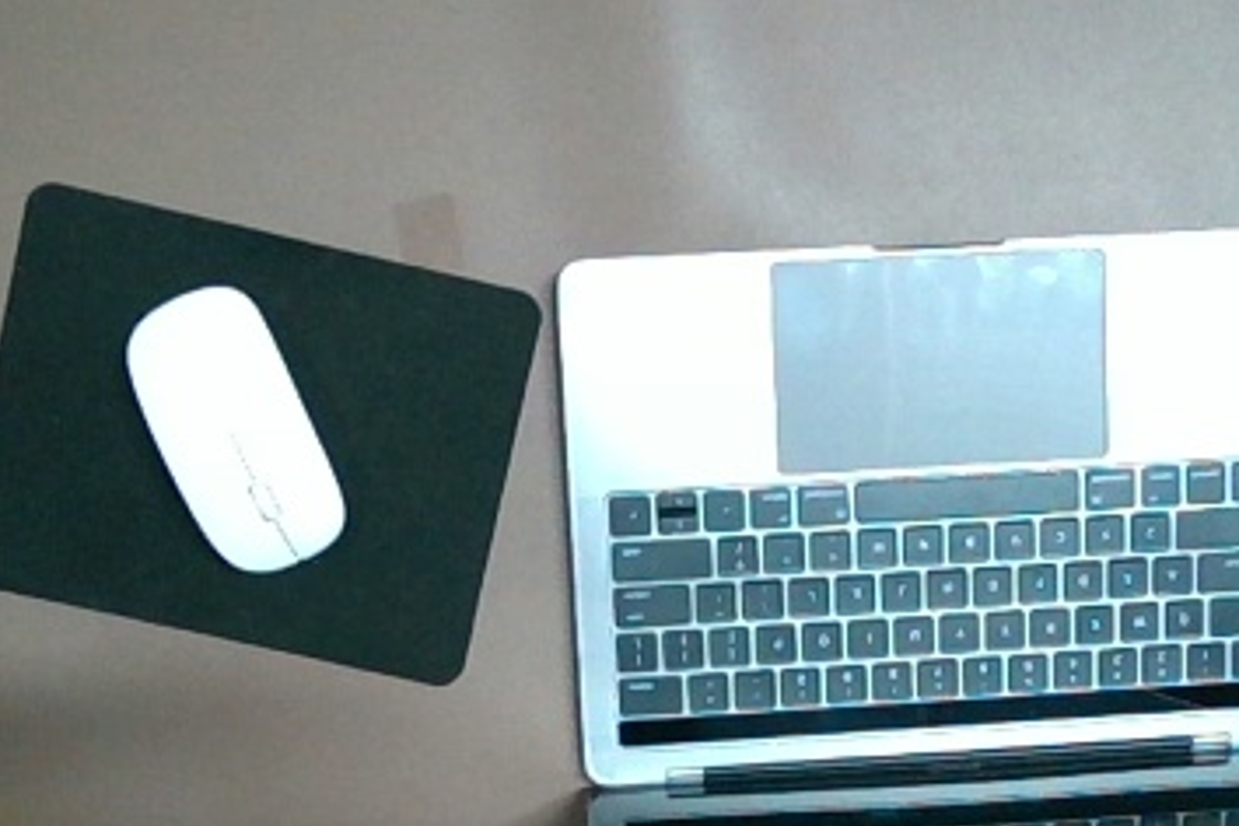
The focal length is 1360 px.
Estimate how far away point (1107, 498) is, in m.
0.549
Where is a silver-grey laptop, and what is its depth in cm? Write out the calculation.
Position in the image: (918, 505)
Edge pixels: (931, 250), (955, 761)
Apparent size = √((955 - 931)² + (761 - 250)²) = 512 px
Physical size ≈ 20.7 cm
Depth = focal length × physical size / apparent size = 1360 × 20.7 / 512 = 55.0 cm
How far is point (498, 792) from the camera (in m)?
0.560
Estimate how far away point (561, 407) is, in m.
0.543
